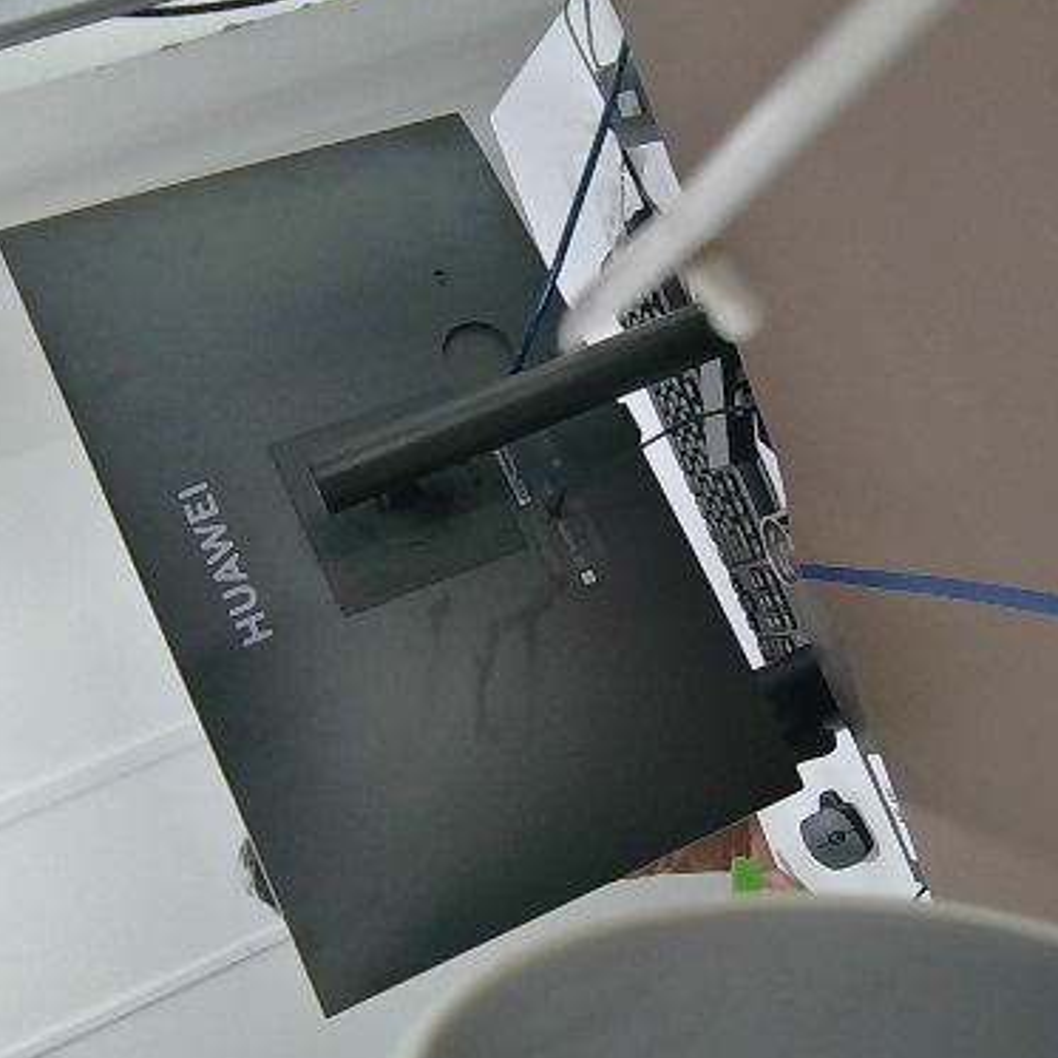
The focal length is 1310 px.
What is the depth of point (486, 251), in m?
0.89
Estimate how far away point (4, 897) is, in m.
2.40
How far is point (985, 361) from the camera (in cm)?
50.5
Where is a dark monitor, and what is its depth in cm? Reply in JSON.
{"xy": [480, 699], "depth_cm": 79.3}
